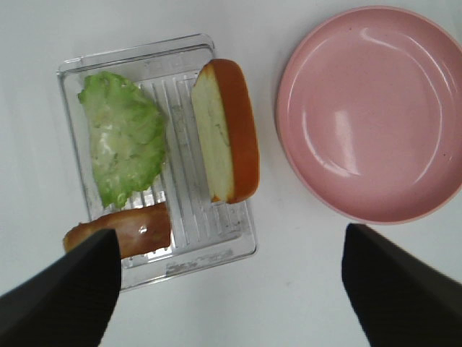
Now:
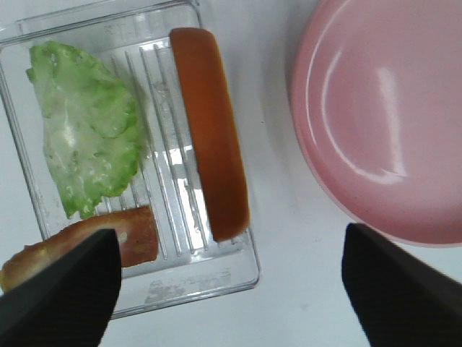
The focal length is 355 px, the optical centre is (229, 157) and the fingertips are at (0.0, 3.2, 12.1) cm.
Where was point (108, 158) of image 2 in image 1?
[140, 160]
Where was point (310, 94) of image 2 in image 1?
[290, 114]
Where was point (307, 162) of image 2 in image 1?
[290, 164]
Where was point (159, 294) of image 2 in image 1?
[176, 268]
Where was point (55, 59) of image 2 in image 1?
[107, 84]
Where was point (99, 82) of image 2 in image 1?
[137, 102]
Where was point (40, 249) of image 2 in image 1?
[88, 227]
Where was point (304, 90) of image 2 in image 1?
[287, 111]
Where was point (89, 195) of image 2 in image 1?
[123, 189]
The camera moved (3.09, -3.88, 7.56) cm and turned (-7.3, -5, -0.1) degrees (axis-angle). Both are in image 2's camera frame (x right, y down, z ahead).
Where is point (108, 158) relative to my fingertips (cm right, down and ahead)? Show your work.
Same point in image 1: (140, 160)
Lens distortion: small
Without the rotation = (140, 160) rotated by (7.3, 5, 0.1) degrees = (172, 115)
Shift in x = 172 - 108 = 64 px
Pixels from centre = 172 - 229 = -57 px
Depth = (focal length × move right - pixels from centre × move ahead) / shift = (355 × 3.09 - (-57) × 7.56) / 64 = (1096.95 - (-430.92)) / 64 = 1527.87 / 64 = 23.9 cm
Right of the camera = (x - centre x) × depth / focal length = (108 - 229) × 23.9 / 355 = -8.1 cm
Down from the camera = (y - centre y) × depth / focal length = (158 - 157) × 23.9 / 355 = 0.1 cm
Offset = (right, down, depth) - fingertips = (-8.1, 0.1, 23.9) - (0.0, 3.2, 12.1) = (-8.1, -3.1, 11.8) cm
Is that point where the fingertips would close? no
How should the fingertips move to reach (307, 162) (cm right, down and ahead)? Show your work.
Same point in image 1: (290, 164)
Lens distortion: small
Without the rotation = (290, 164) rotated by (7.3, 5, 0.1) degrees = (323, 118)
Shift in y = 118 - 162 = -44 px
Pixels from centre = 118 - 157 = -39 px
Depth = (focal length × move down - pixels from centre × move ahead) / shift = (355 × (-3.88) - (-39) × 7.56) / (-44) = (-1377.4 - (-294.84)) / (-44) = -1082.56 / (-44) = 24.6 cm
Right of the camera = (x - centre x) × depth / focal length = (307 - 229) × 24.6 / 355 = 5.4 cm
Down from the camera = (y - centre y) × depth / focal length = (162 - 157) × 24.6 / 355 = 0.3 cm
Offset = (right, down, depth) - fingertips = (5.4, 0.3, 24.6) - (0.0, 3.2, 12.1) = (5.4, -2.9, 12.5) cm
Is that point where the fingertips would close? no
